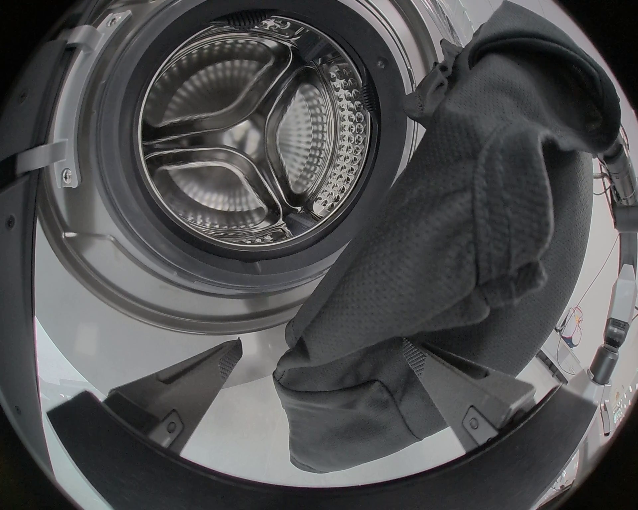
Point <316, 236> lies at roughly 27.2 cm from the camera.
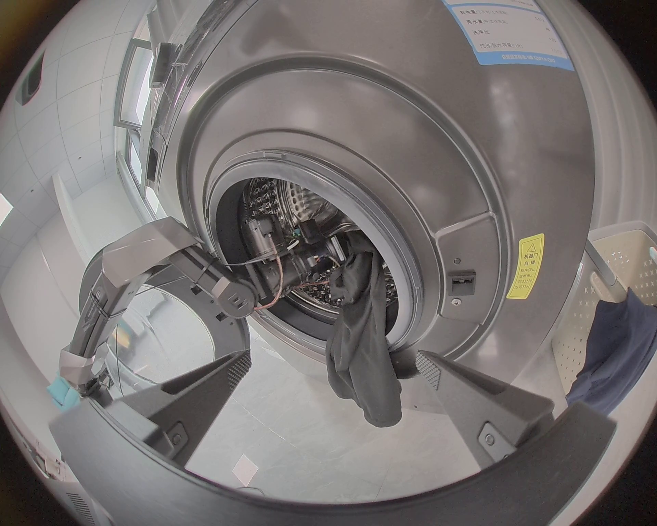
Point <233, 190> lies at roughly 19.3 cm from the camera.
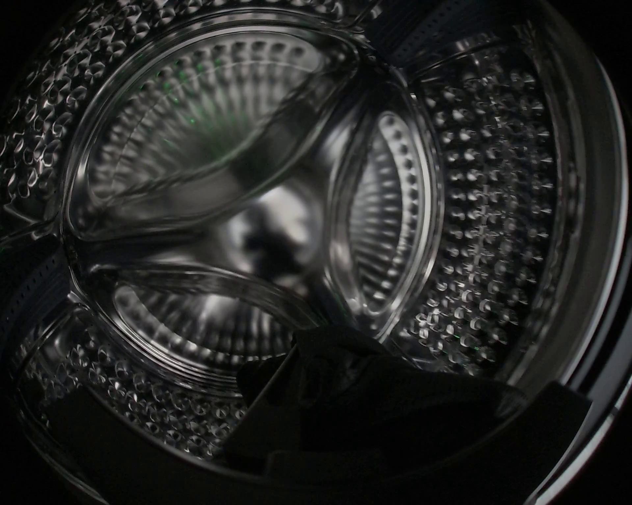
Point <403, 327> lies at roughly 25.1 cm from the camera.
